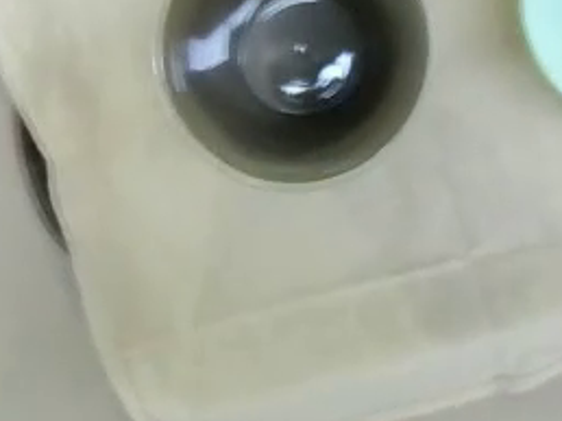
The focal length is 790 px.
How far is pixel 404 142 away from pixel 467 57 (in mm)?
54

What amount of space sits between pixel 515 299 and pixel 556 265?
2.9 cm

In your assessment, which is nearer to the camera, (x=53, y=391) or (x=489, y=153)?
(x=489, y=153)

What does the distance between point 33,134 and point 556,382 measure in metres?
0.317

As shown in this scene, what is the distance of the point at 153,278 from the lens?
412 mm

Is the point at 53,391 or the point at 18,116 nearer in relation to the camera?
the point at 18,116

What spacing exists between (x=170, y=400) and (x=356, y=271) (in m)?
0.120

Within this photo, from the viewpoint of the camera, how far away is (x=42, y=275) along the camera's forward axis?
0.424 meters

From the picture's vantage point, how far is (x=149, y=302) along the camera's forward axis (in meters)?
0.413

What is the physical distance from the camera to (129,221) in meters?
0.408

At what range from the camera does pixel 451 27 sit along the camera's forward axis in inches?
15.20

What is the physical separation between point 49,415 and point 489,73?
312 mm

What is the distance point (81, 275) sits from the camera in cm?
39.6

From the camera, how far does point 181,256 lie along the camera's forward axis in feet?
1.351

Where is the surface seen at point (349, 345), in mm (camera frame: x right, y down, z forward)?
(35, 70, 406)

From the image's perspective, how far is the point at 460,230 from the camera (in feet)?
1.321

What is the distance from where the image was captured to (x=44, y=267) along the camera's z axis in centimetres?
42.3

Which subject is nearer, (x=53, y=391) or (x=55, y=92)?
(x=55, y=92)

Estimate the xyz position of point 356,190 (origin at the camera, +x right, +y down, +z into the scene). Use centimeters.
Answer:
(3.8, -1.0, 40.4)

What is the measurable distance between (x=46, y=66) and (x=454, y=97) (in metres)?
0.207

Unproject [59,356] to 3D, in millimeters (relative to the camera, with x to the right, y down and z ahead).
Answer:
(-126, 82, 434)
